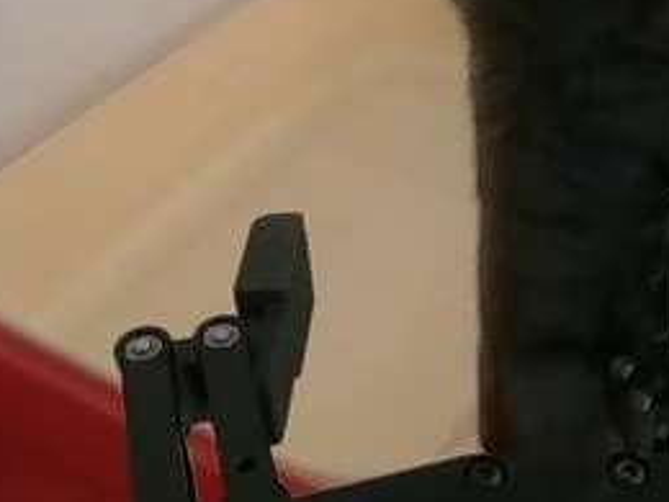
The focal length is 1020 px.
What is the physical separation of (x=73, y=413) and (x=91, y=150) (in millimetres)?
149

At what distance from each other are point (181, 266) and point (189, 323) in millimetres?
47

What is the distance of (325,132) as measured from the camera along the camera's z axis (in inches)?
26.01

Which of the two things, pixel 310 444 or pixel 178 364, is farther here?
pixel 310 444

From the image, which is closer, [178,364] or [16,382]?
[178,364]

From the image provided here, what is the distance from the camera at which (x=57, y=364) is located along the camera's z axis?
46.3cm

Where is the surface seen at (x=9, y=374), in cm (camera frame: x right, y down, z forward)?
(-13.5, 5.1, 46.5)

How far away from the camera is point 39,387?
459 mm

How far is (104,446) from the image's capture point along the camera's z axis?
45.3 cm

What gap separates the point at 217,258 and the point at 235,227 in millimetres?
30

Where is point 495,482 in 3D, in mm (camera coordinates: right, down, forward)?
(19, 27, 121)

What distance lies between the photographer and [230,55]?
2.037ft

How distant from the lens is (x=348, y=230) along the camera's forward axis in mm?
599

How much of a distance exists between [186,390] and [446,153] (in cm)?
51.7

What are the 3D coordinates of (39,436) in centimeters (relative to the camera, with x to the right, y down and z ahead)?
(-12.3, 7.8, 47.0)

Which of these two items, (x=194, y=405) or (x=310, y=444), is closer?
(x=194, y=405)

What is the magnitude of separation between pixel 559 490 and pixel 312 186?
51.7 cm

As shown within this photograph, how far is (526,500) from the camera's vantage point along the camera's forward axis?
0.117 meters

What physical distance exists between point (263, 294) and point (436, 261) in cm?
41.6

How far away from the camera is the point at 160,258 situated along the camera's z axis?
0.582 meters

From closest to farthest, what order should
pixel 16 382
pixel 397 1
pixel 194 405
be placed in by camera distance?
pixel 194 405 < pixel 16 382 < pixel 397 1

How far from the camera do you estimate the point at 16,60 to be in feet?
1.708

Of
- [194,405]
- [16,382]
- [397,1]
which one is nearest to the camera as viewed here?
[194,405]
